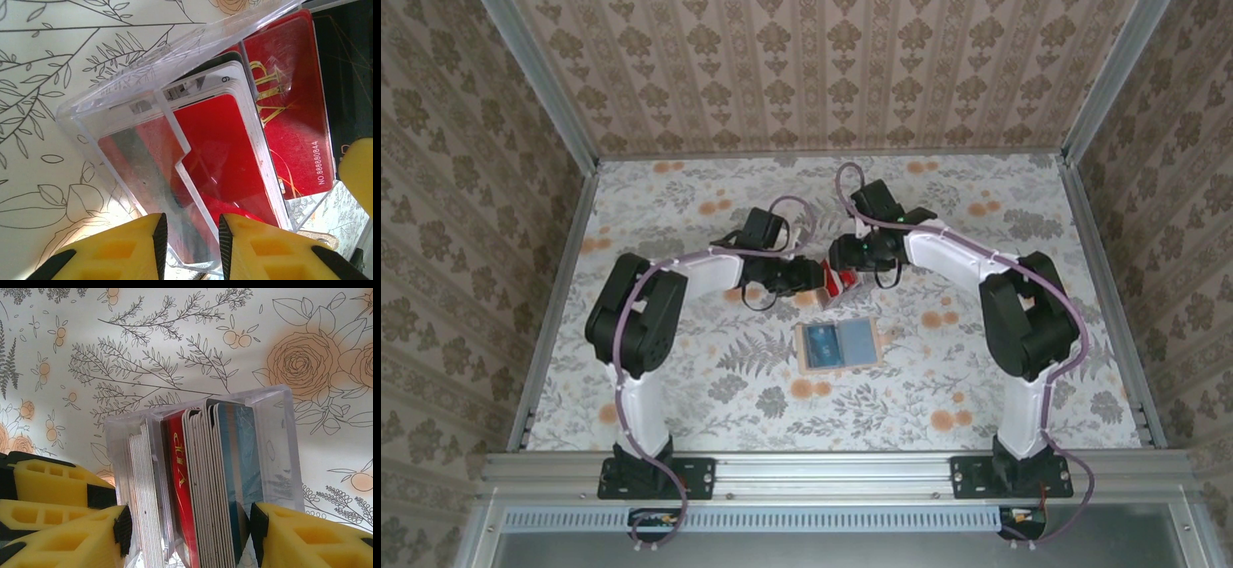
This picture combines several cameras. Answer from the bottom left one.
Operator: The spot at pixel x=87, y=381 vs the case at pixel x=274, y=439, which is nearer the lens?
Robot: The case at pixel x=274, y=439 is in front.
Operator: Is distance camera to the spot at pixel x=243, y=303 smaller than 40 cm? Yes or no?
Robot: Yes
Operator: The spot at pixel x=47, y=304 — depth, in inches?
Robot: 8.1 in.
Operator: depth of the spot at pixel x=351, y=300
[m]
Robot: Looks like 0.130 m.
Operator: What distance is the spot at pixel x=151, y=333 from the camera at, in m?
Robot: Its depth is about 0.172 m.
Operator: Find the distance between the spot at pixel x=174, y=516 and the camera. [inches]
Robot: Looks like 4.6 in.
